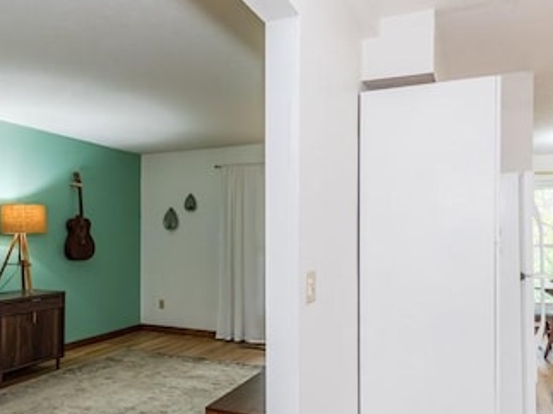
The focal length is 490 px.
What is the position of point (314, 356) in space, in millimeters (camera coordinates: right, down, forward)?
(130, 540, 1760)

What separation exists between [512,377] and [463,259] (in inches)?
33.2

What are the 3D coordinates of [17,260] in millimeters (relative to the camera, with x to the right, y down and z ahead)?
(-2499, 520, 4535)

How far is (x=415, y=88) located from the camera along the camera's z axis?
7.86 feet

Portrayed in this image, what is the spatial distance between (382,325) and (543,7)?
1.72 meters

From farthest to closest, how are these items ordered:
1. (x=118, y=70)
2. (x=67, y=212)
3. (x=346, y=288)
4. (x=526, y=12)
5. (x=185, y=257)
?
(x=185, y=257), (x=67, y=212), (x=118, y=70), (x=526, y=12), (x=346, y=288)

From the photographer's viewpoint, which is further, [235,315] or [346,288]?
[235,315]

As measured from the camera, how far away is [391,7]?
97.4 inches

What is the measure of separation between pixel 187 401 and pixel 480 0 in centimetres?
316

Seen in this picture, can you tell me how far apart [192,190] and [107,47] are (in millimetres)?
3459

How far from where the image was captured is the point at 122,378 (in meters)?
4.18

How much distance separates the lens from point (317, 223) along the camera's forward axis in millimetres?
1845

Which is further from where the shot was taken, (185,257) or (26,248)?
(185,257)

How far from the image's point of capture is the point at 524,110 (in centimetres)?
324

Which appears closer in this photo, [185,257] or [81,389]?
[81,389]

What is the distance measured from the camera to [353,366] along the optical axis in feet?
7.59

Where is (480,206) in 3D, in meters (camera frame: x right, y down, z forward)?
(0.88, 0.00, 2.27)

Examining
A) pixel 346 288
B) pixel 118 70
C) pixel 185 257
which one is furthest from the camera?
pixel 185 257

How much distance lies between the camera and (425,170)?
2.37 metres

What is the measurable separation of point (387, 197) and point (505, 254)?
0.76 meters

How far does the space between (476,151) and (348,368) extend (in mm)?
1118

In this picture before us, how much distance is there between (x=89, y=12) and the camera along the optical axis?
7.90 feet

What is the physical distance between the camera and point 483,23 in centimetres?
274
